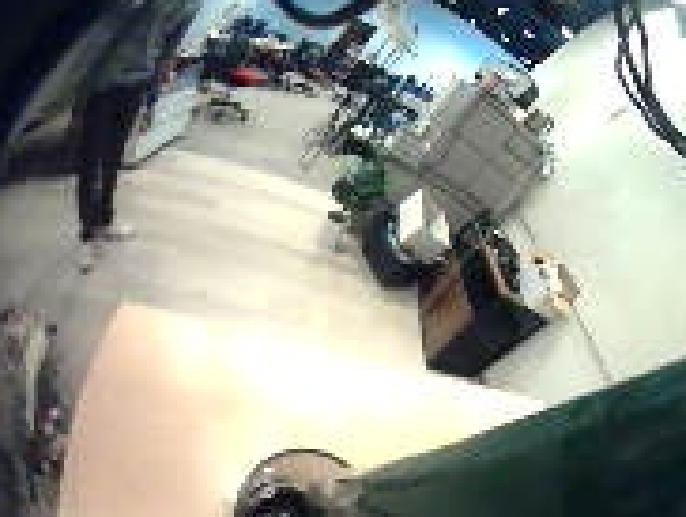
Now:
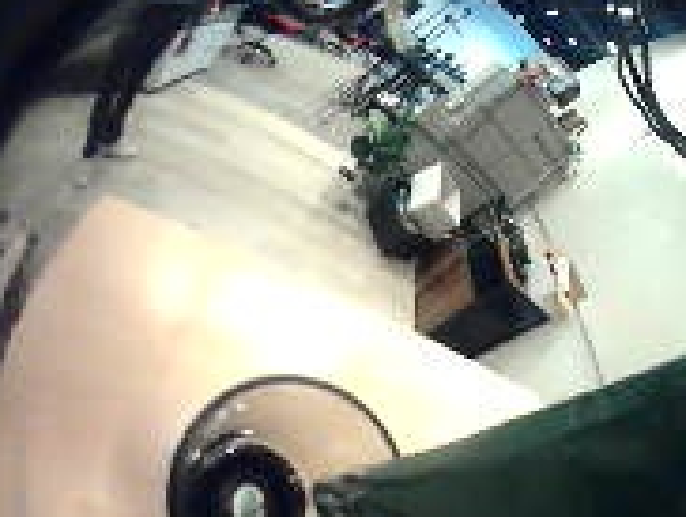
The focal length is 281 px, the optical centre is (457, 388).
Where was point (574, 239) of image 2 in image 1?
[560, 240]
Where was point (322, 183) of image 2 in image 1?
[314, 228]
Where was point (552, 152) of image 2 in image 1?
[525, 156]
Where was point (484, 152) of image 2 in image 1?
[460, 170]
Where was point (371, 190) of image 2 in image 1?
[362, 227]
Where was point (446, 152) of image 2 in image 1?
[424, 178]
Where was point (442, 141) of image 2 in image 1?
[418, 168]
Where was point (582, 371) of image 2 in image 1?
[585, 370]
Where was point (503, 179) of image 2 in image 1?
[483, 192]
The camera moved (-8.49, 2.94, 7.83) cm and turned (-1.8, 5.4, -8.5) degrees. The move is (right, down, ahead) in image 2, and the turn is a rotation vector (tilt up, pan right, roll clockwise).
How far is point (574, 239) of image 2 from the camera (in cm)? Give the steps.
In image 1: (560, 240)
Lens distortion: too large to triangulate
Depth ~ 160.3 cm
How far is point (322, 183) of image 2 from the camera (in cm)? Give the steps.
In image 1: (314, 228)
Lens distortion: too large to triangulate
Depth ~ 151.7 cm
